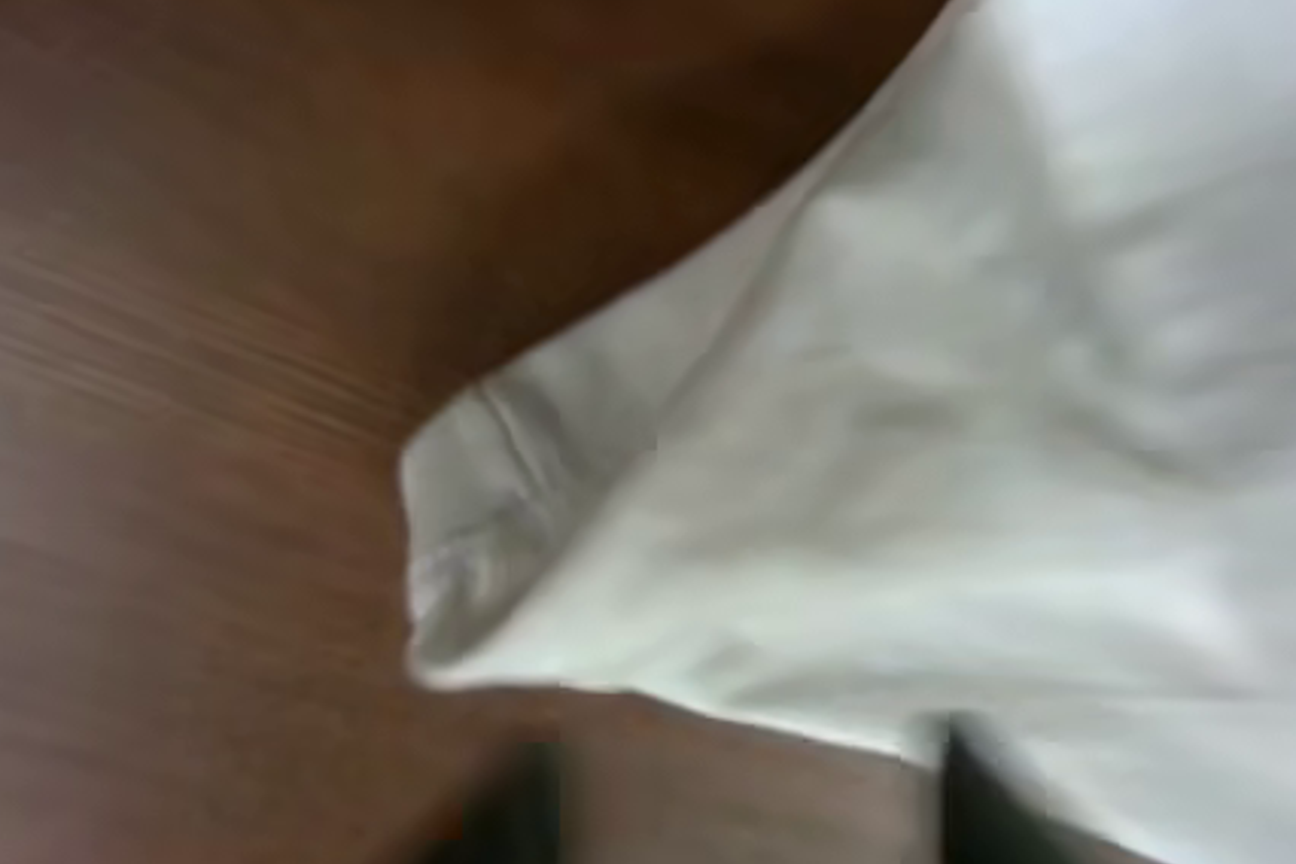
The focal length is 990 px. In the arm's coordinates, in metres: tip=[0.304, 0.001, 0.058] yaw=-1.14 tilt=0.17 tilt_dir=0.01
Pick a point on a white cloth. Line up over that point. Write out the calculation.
White cloth: at (1157, 433)
Where the gripper would land: (724, 503)
Error right in the image ~ 0.072 m
Error up in the image ~ 0.010 m
Image right, in the arm's axes = (cos(yaw), sin(yaw)) = (cos(-1.14), sin(-1.14)) = (0.418, -0.909)
Image up, in the arm's axes = (-sin(yaw), cos(yaw)) = (0.909, 0.418)
Move = error right * image right + error up * image up = 0.072 * (0.418, -0.909) + 0.010 * (0.909, 0.418) = (0.039, -0.061) m
New position = tip + move = (0.304, 0.001) + (0.039, -0.061) = (0.343, -0.060) m
Length of the move = sqrt(0.039**2 + (-0.061)**2) = 0.072 m
Already lined up (within 0.02 m)? 0.072 >= 0.02, so no
